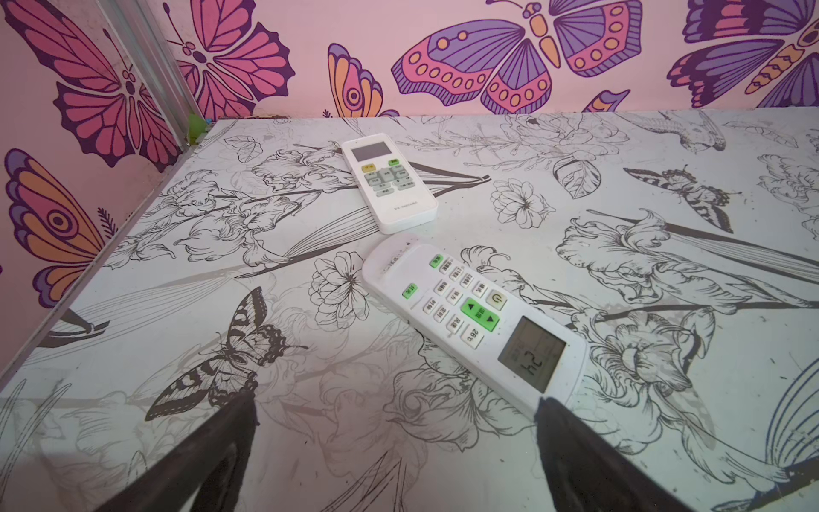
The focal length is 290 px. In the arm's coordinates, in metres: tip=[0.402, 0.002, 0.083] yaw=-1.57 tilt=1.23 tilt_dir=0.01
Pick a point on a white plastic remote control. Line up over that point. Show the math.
White plastic remote control: pixel (521, 353)
Spot straight below the gripper: (394, 462)
Offset right in the picture ≈ 0.074 m
Offset up in the picture ≈ 0.045 m
Picture right, in the arm's axes = (cos(yaw), sin(yaw)) = (cos(-1.57), sin(-1.57)) = (0.001, -1.000)
Picture up, in the arm's axes = (-sin(yaw), cos(yaw)) = (1.000, 0.001)
Move = offset right × picture right + offset up × picture up = 0.074 × (0.001, -1.000) + 0.045 × (1.000, 0.001) = (0.045, -0.074) m
Target = tip + move = (0.402, 0.002) + (0.045, -0.074) = (0.447, -0.072) m
Length of the move = √(0.045² + (-0.074)²) = 0.087 m
Lined up before moving (within 0.02 m)? 0.087 ≥ 0.02, so no
